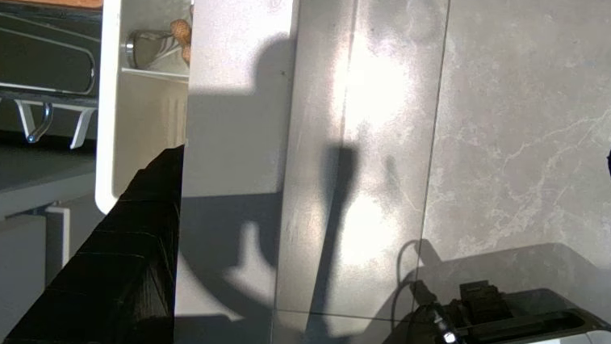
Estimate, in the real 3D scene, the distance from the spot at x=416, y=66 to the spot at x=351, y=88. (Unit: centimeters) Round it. My estimate is 11 cm.
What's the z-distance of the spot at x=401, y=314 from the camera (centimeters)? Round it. Depth: 88 cm.
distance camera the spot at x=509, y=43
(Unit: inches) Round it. Close to 32 in.
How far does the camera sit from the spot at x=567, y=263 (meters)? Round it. Approximately 0.84 m.
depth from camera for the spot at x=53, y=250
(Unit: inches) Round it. Its depth is about 18 in.
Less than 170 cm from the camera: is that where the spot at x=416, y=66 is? Yes.
